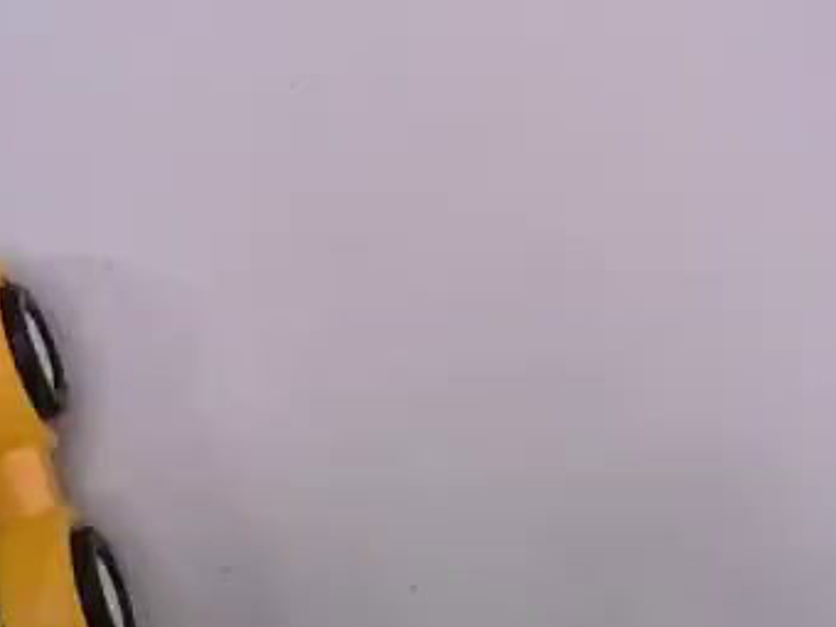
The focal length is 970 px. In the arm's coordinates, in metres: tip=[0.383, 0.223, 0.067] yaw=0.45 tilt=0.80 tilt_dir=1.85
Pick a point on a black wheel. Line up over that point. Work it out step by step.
Black wheel: at (99, 586)
Where the gripper would land: (371, 586)
Error right in the image: about -0.048 m
Error up in the image: about 0.001 m
Image right, in the arm's axes = (cos(yaw), sin(yaw)) = (cos(0.45), sin(0.45)) = (0.900, 0.435)
Image up, in the arm's axes = (-sin(yaw), cos(yaw)) = (-0.435, 0.900)
Move = error right * image right + error up * image up = -0.048 * (0.900, 0.435) + 0.001 * (-0.435, 0.900) = (-0.044, -0.020) m
Target = tip + move = (0.383, 0.223) + (-0.044, -0.020) = (0.339, 0.203) m
Length of the move = sqrt((-0.044)^2 + (-0.020)^2) = 0.048 m
Lined up before moving (within 0.02 m)? 0.048 >= 0.02, so no
